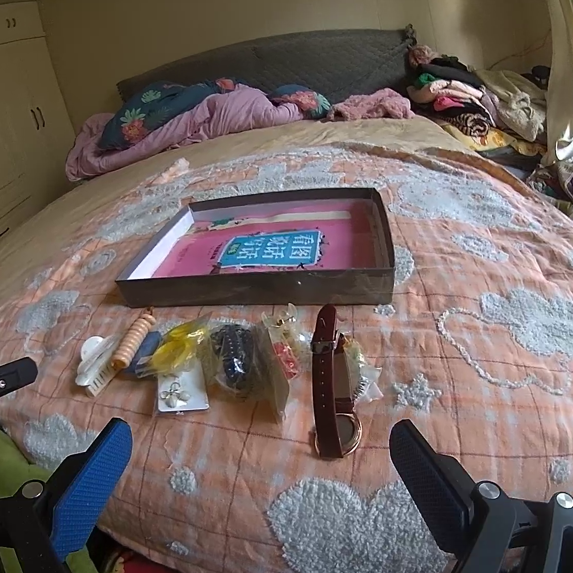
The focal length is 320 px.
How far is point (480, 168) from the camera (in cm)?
53.1
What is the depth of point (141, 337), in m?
0.281
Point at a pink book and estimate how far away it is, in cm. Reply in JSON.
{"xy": [264, 247], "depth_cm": 39.1}
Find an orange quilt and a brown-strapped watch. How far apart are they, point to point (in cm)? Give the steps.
Orange quilt: pixel (497, 408), depth ≈ 18.4 cm
Brown-strapped watch: pixel (329, 382), depth ≈ 18.6 cm
Offset across the image ≈ 13.8 cm
Depth offset = 18.6 - 18.4 = 0.2 cm
Straight-line distance = √(offset across the image² + depth offset²) = √(13.8² + 0.2²) = 13.8 cm
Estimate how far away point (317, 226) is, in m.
0.417
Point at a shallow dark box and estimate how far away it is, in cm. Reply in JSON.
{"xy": [264, 292], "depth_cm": 30.5}
